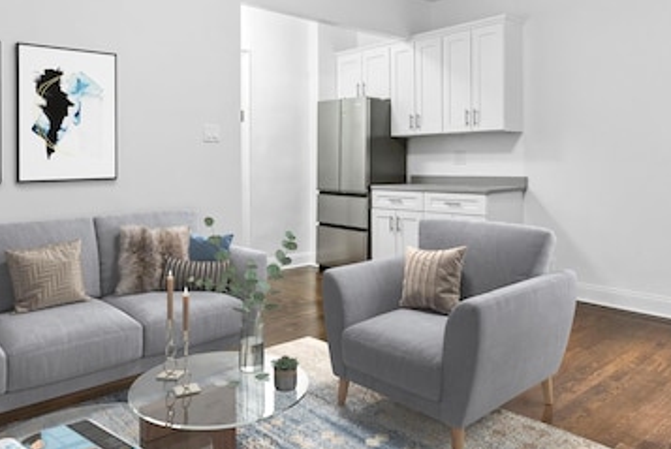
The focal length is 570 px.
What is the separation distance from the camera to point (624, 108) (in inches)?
178

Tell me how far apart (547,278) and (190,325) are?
5.63ft

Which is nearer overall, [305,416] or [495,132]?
[305,416]

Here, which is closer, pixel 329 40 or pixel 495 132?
pixel 495 132

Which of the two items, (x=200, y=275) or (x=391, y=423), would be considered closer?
(x=391, y=423)

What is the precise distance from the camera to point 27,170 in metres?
3.11

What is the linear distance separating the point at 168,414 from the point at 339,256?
4.04 m

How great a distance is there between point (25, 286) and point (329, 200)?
3555mm

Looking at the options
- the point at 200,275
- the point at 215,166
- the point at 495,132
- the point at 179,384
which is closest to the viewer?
the point at 179,384

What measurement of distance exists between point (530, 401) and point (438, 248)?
853 mm

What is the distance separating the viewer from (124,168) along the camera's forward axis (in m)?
3.55

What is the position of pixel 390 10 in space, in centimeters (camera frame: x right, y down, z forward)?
(52, -208, 533)

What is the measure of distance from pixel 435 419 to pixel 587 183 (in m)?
2.96

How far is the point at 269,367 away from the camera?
2.33 metres

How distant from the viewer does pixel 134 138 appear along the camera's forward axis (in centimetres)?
357

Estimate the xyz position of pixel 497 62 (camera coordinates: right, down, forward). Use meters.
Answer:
(1.39, -1.41, 4.88)

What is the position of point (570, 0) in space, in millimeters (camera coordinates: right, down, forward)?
(1965, -1889, 4704)

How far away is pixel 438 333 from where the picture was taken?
100 inches

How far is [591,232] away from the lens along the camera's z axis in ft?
15.8

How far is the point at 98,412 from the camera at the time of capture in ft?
6.65

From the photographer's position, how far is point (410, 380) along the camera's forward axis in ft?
7.99

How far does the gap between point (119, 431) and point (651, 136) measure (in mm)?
4190

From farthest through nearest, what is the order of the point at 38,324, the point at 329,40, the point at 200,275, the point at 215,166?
1. the point at 329,40
2. the point at 215,166
3. the point at 200,275
4. the point at 38,324
